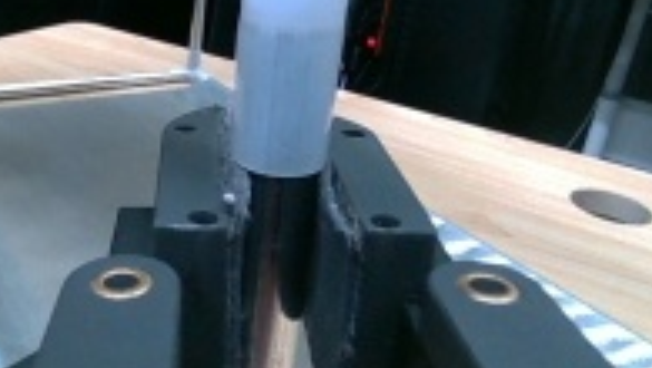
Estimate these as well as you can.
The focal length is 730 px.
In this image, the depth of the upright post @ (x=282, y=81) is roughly 8.0 centimetres.
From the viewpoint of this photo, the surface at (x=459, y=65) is 180.8 centimetres away.
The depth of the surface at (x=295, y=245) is 8.9 centimetres.
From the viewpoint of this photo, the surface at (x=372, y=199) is 8.4 centimetres away.
